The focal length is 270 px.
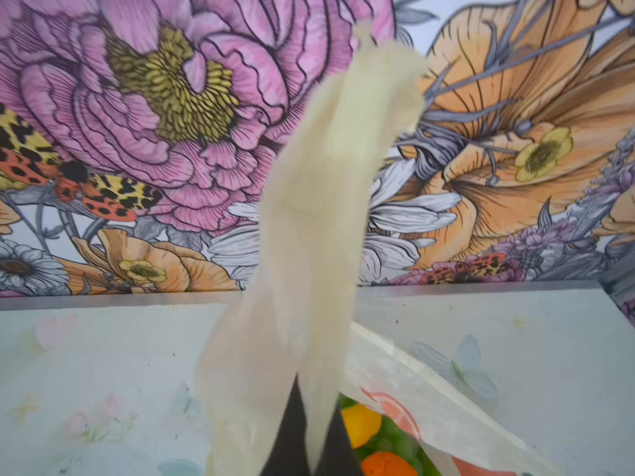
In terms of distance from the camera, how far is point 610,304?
19.15 inches

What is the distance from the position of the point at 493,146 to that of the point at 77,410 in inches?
22.25

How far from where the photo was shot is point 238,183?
295 millimetres

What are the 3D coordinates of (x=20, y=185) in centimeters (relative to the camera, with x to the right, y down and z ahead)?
(-31.5, -5.2, 27.6)

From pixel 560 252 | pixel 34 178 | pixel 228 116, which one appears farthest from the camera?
pixel 560 252

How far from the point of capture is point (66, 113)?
226 mm

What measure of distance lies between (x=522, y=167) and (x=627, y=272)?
1.325 ft

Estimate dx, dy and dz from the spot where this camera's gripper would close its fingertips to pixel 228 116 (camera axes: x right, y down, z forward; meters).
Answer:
(-0.079, -0.152, 0.144)

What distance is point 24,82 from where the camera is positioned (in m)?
0.206

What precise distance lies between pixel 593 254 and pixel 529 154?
0.320 meters

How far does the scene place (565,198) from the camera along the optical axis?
35.5cm

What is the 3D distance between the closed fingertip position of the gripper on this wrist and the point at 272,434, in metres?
0.172

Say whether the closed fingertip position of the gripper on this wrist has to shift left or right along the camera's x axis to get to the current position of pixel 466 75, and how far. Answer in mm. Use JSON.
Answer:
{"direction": "right", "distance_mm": 132}

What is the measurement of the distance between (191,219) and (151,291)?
0.198 m

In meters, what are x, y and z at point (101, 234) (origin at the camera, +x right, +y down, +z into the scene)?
(-0.278, -0.004, 0.339)

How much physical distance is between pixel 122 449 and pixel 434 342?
426 millimetres

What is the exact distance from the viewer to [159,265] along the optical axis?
39.7 cm

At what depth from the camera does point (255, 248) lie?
1.248ft

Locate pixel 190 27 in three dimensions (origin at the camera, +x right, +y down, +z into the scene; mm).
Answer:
(-93, -144, 190)

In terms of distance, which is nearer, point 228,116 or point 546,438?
point 228,116

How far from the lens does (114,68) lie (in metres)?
0.204

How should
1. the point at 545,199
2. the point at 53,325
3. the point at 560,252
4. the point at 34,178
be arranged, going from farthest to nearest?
1. the point at 560,252
2. the point at 53,325
3. the point at 545,199
4. the point at 34,178

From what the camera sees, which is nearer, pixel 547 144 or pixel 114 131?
pixel 114 131

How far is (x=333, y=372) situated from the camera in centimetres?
9.2

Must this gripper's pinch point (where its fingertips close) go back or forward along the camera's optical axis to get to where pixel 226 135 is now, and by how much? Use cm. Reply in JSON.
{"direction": "forward", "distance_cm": 15.6}

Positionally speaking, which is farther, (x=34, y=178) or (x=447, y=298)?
(x=447, y=298)
